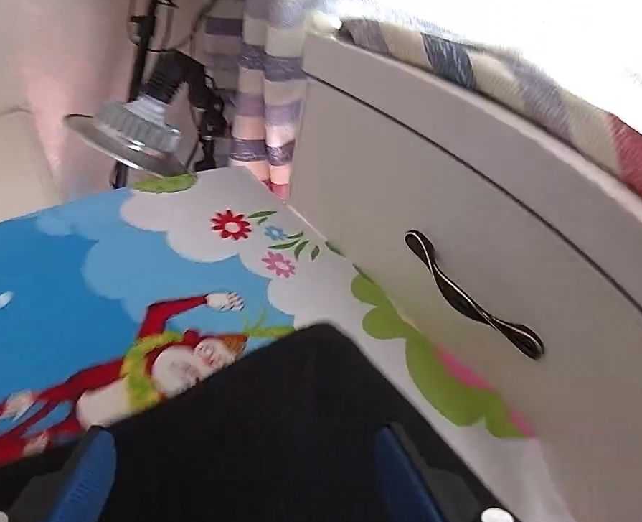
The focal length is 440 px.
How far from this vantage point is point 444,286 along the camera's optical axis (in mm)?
282

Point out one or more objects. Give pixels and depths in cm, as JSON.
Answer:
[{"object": "silver clamp lamp", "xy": [125, 135], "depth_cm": 48.7}]

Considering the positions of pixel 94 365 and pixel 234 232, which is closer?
pixel 94 365

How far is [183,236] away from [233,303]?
0.086 metres

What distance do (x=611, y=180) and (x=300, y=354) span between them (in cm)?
20.0

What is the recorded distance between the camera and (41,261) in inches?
11.99

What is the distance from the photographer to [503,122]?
0.233 m

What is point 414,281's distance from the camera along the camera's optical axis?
13.12 inches

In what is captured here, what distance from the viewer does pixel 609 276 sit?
0.677ft

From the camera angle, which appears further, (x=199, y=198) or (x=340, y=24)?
(x=199, y=198)

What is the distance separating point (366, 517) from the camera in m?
0.148

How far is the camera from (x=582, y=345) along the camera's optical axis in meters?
0.228

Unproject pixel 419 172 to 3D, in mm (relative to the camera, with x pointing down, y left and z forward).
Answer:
(-62, -69, 302)

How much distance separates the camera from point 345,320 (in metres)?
0.326

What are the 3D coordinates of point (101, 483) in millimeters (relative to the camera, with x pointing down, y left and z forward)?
(53, 52, 88)

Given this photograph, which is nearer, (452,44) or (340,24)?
(452,44)

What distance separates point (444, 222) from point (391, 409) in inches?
5.96

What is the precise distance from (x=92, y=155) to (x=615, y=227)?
2.764 ft
